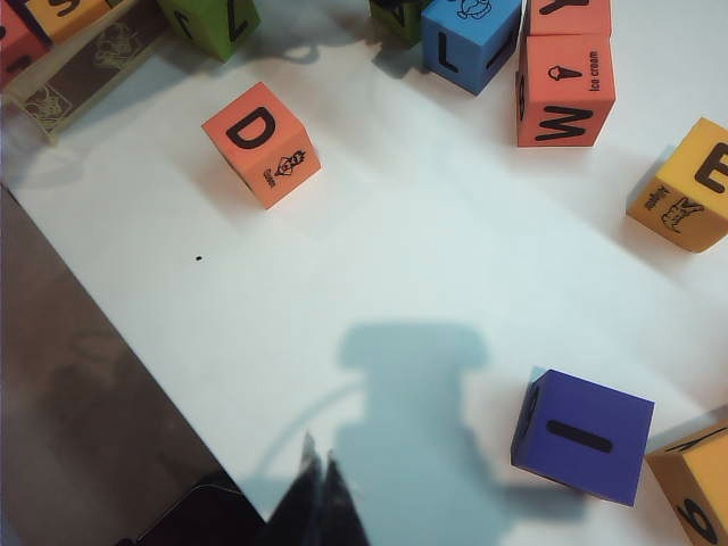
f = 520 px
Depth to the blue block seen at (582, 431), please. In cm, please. Roughly 25.3cm.
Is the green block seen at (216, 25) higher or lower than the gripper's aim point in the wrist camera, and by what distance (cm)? Up 3.4cm.
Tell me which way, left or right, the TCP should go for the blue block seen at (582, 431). Right.
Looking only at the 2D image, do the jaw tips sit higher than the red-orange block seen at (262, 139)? No.
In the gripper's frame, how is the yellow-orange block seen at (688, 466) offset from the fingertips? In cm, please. Right 15.6cm, down 12.4cm, forward 10.1cm.
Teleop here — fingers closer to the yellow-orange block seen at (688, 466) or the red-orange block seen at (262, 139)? The yellow-orange block.
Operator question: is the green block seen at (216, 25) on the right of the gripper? No.
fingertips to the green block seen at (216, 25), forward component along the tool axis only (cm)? Roughly 37.1cm.
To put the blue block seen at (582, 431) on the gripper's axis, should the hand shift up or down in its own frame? Down.
